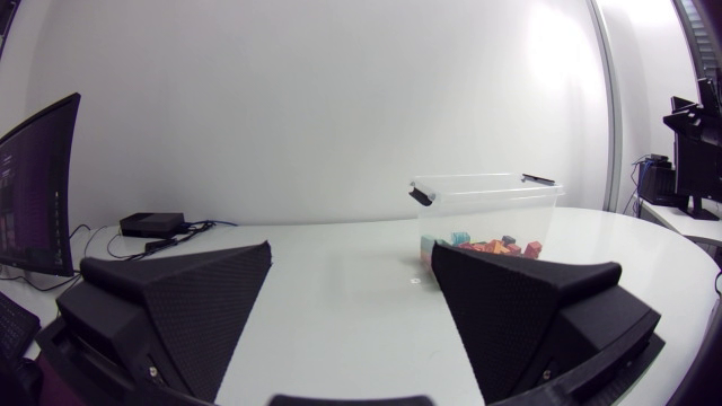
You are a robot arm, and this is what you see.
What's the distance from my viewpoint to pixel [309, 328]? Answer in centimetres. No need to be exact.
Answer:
About 32 centimeters.
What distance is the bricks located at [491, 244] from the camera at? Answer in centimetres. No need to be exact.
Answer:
About 38 centimeters.
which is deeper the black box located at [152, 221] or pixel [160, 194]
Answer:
Pixel [160, 194].
